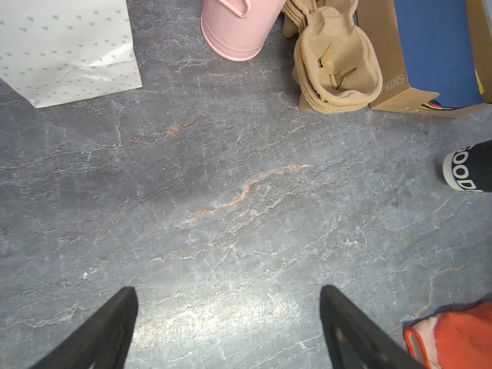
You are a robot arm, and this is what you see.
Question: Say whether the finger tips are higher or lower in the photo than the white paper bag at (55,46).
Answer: lower

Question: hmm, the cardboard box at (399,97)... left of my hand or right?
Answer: right

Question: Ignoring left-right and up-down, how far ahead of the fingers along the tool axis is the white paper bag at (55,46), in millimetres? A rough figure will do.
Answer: 125

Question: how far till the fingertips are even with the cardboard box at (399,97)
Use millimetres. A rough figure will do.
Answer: 254

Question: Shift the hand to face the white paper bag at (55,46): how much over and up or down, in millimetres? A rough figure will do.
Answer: left: 127, then up: 103

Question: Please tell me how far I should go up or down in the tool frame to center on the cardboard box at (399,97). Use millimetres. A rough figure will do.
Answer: up: 54

